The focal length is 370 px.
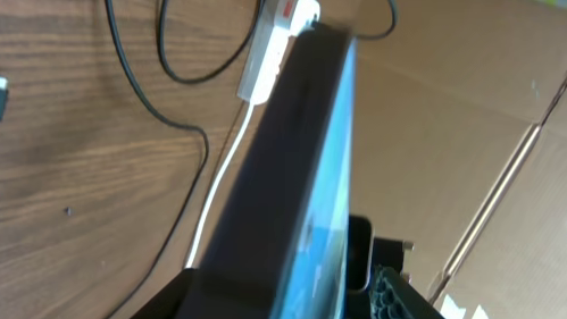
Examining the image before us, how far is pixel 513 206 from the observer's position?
787mm

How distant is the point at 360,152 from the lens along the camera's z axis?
891 mm

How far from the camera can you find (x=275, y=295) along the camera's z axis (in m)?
0.060

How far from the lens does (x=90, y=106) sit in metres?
0.285

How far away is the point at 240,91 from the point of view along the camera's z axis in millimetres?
493

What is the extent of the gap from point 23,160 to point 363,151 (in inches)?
28.99

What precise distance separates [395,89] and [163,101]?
2.003ft

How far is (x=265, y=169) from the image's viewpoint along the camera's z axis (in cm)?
7.5

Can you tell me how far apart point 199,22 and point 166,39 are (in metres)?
0.046

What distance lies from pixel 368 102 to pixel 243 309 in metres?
0.846

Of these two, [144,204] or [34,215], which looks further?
[144,204]

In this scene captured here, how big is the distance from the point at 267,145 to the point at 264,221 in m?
0.017

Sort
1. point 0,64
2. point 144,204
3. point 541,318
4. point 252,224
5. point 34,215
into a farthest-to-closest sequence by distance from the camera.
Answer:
point 541,318 > point 144,204 > point 34,215 > point 0,64 > point 252,224

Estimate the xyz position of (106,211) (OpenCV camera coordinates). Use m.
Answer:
(-0.174, 0.051, 0.358)

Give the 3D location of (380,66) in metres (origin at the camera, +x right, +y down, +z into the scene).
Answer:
(0.219, -0.212, 0.841)

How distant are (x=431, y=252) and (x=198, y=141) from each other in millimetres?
655

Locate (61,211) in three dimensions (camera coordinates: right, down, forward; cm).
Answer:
(-18.7, 4.4, 30.6)

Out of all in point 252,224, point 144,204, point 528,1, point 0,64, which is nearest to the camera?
point 252,224

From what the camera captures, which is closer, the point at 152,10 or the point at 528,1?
the point at 152,10

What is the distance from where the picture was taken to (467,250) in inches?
32.98

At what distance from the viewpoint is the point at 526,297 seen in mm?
810

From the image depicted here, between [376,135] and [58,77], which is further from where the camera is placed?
[376,135]

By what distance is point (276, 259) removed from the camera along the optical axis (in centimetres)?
6.4
